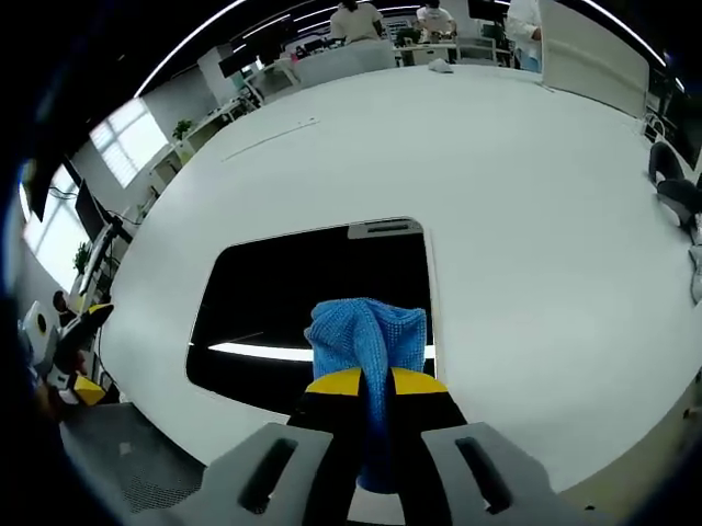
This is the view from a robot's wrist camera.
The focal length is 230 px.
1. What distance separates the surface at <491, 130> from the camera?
26.3 centimeters
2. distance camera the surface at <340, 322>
12.3 centimeters
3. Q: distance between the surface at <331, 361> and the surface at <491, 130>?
36.0 centimeters
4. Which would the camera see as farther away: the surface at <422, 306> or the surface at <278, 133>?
the surface at <278, 133>
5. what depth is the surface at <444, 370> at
12.8 centimeters
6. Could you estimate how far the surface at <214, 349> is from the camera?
17.0 centimeters
